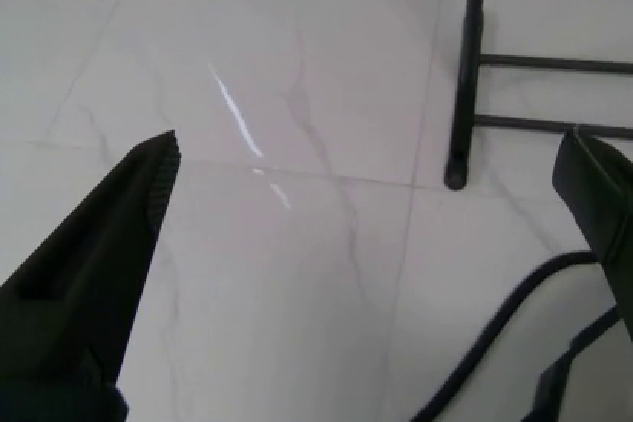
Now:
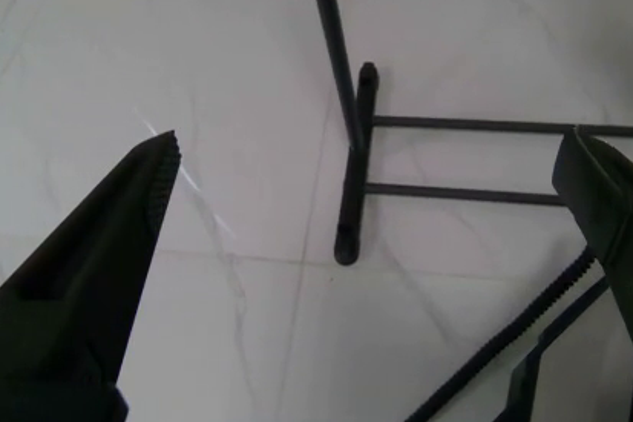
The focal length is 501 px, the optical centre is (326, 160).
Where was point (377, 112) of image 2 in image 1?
[485, 51]
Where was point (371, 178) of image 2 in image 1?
[479, 111]
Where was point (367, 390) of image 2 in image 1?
[478, 303]
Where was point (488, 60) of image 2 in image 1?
[594, 7]
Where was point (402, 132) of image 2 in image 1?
[508, 71]
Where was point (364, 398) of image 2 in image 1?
[475, 310]
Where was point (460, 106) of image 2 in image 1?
[567, 49]
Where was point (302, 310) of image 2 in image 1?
[413, 229]
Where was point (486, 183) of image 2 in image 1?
[595, 120]
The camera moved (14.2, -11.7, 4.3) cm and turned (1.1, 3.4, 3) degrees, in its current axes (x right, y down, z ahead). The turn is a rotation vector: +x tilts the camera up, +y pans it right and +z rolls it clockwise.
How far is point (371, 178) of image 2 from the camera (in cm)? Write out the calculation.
Same point in image 1: (479, 111)
Lens distortion: small
With the camera's turn undone = (479, 111) rotated by (-1.1, -3.4, -3) degrees = (444, 114)
Shift in x = 444 - 371 = 73 px
Pixels from centre = 444 - 326 = 118 px
Depth = (focal length × move right - pixels from centre × move ahead) / shift = (501 × 14.2 - 118 × 4.3) / 73 = (7114.2 - 507.4) / 73 = 6606.8 / 73 = 90.5 cm
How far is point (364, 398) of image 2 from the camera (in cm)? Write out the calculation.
Same point in image 1: (475, 310)
Lens distortion: small
With the camera's turn undone = (475, 310) rotated by (-1.1, -3.4, -3) degrees = (452, 311)
Shift in x = 452 - 364 = 88 px
Pixels from centre = 452 - 326 = 126 px
Depth = (focal length × move right - pixels from centre × move ahead) / shift = (501 × 14.2 - 126 × 4.3) / 88 = (7114.2 - 541.8) / 88 = 6572.4 / 88 = 74.7 cm
